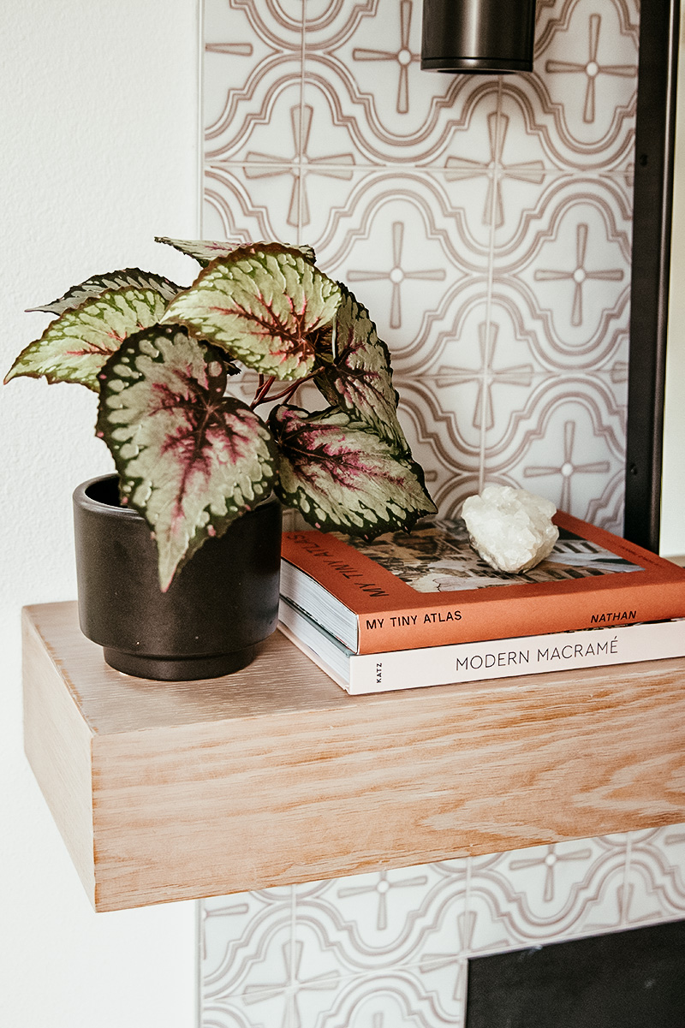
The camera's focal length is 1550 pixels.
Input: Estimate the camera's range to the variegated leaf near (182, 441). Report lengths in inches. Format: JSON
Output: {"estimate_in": 37.3}
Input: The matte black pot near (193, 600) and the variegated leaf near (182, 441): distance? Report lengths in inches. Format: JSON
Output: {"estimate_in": 4.8}
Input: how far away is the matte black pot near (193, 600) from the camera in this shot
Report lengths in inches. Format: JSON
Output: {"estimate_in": 40.0}
